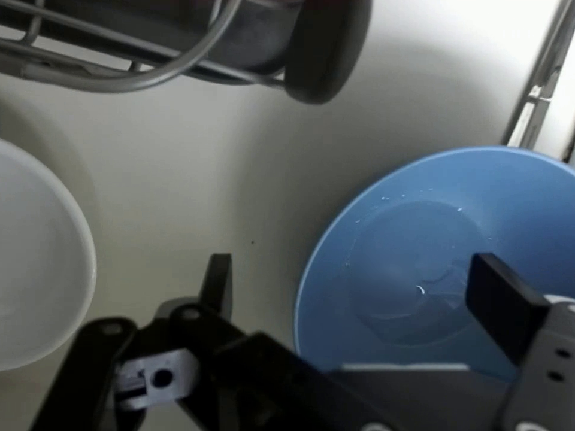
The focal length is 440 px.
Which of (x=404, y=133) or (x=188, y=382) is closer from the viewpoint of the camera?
(x=188, y=382)

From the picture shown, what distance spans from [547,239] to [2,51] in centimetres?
25.6

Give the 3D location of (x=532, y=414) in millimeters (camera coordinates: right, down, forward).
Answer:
(40, 33, 74)

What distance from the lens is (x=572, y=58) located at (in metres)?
0.253

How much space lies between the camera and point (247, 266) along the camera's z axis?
10.64 inches

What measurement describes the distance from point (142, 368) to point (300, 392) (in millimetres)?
47

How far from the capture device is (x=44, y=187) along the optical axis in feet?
0.737

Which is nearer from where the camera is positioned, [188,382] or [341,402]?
[341,402]

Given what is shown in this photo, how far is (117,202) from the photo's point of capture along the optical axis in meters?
0.255

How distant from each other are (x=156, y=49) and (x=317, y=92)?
4.12 inches

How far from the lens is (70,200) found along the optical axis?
219 millimetres

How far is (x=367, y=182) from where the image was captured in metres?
0.262

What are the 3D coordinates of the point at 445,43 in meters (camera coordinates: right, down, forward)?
(0.086, -0.094, 0.246)

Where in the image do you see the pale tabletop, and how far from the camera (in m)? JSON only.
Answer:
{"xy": [169, 191], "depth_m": 0.255}

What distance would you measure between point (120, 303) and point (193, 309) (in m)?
0.178

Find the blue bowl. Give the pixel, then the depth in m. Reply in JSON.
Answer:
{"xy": [421, 258], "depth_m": 0.275}

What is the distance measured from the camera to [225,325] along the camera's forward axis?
10.9 cm

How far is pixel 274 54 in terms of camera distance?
0.209 meters

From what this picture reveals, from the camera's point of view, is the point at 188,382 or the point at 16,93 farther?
the point at 16,93
